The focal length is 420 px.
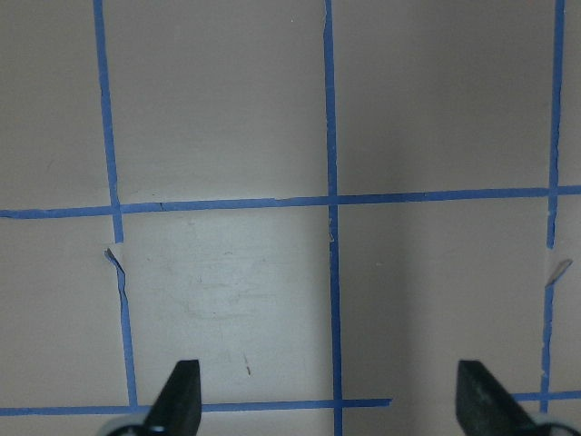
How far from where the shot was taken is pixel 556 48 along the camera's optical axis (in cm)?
44.2

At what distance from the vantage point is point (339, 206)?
0.47 m

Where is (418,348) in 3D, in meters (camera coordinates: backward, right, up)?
(-0.484, 0.143, -0.151)

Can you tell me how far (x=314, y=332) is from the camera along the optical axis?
1.583ft

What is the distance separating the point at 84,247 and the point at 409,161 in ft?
1.23

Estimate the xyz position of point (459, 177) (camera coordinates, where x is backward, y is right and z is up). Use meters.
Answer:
(-0.459, 0.181, 0.043)

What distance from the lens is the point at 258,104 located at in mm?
452

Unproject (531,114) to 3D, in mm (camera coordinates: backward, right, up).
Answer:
(-451, 255, 110)

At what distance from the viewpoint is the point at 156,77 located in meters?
0.45

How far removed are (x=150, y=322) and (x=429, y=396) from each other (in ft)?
1.10

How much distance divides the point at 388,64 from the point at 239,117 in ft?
0.55

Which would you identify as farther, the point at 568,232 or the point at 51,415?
the point at 51,415

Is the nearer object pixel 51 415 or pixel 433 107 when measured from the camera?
pixel 433 107

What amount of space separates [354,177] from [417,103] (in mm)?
103

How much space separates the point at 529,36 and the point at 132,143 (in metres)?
0.44

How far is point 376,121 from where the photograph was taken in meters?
0.45

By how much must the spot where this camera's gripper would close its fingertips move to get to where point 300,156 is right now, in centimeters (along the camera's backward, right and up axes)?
(-29.8, -0.6, 12.5)

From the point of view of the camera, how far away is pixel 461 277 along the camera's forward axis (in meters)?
0.47

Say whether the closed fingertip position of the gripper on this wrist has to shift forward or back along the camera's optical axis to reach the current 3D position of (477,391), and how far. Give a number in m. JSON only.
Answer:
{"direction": "back", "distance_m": 0.031}

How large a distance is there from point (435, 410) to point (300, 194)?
29.9 centimetres

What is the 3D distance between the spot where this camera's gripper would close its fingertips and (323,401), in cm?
36.8

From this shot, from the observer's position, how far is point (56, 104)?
0.45 meters

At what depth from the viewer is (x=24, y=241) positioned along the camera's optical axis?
0.47m

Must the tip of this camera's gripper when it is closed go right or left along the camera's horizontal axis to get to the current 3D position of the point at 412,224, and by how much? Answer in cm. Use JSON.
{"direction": "right", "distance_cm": 11.9}
